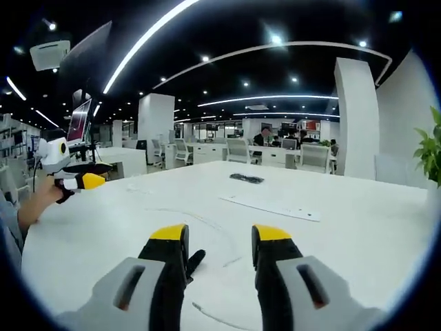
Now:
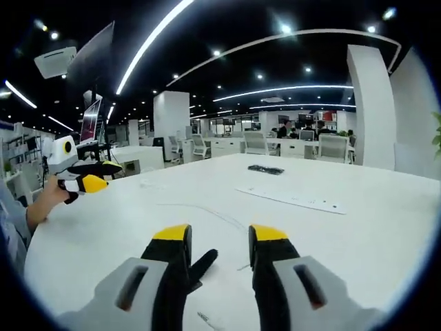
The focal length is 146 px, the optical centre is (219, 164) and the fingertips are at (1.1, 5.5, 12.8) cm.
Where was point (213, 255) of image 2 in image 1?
[201, 254]
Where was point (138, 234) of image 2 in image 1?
[127, 237]
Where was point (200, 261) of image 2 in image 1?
[190, 260]
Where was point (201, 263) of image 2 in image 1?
[192, 261]
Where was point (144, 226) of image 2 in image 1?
[132, 230]
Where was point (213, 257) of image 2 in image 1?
[201, 256]
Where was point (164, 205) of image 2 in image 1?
[152, 210]
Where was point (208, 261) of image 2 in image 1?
[197, 260]
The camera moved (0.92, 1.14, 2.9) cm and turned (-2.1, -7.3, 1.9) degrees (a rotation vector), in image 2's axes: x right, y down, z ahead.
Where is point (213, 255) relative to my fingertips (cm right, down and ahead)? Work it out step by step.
Same point in image 1: (201, 254)
Lens distortion: too large to triangulate
Depth by eye ≈ 15.7 cm
Right of the camera ≈ -0.8 cm
Down from the camera ≈ 11.3 cm
Offset = (right, down, depth) - fingertips = (-0.8, 11.3, 15.7) - (1.1, 5.5, 12.8) = (-1.9, 5.8, 2.9) cm
Between the fingers? no
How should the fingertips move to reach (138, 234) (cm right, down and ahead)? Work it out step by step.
Same point in image 1: (127, 237)
Lens distortion: too large to triangulate
Depth by eye ≈ 20.4 cm
Right of the camera ≈ -14.0 cm
Down from the camera ≈ 12.2 cm
Offset = (right, down, depth) - fingertips = (-14.0, 12.2, 20.4) - (1.1, 5.5, 12.8) = (-15.1, 6.7, 7.6) cm
Between the fingers? no
